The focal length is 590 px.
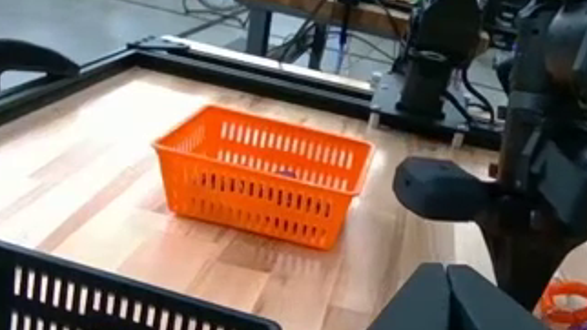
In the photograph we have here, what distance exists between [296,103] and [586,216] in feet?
1.637

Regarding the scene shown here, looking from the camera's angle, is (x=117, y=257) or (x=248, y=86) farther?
(x=248, y=86)

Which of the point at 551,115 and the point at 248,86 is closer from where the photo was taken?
the point at 551,115

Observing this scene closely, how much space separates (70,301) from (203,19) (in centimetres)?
397.8

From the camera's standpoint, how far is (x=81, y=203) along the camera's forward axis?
18.48 inches

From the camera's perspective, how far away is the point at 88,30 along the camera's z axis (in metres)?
3.729

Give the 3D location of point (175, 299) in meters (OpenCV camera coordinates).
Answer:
(-0.054, 0.064, 0.289)

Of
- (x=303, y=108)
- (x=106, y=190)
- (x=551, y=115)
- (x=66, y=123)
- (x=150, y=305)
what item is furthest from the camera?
(x=303, y=108)

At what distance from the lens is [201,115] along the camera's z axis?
527 mm

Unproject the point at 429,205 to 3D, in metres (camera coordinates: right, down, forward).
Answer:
(0.085, 0.025, 0.361)

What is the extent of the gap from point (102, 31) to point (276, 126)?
3.464m

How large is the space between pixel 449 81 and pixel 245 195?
1.293ft

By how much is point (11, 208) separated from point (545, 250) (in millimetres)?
368

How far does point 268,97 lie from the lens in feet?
2.549

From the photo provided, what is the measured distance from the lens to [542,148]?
350 millimetres

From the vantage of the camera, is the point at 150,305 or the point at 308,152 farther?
the point at 308,152

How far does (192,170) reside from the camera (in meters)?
0.443

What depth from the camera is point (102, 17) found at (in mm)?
3973

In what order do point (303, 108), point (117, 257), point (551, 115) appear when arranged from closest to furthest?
point (551, 115), point (117, 257), point (303, 108)

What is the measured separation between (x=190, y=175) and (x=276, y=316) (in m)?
0.129

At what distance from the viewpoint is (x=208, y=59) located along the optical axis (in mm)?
825

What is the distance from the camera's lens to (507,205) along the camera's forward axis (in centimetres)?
36.8

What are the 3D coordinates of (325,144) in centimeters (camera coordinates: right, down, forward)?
(3.0, -1.7, 52.4)
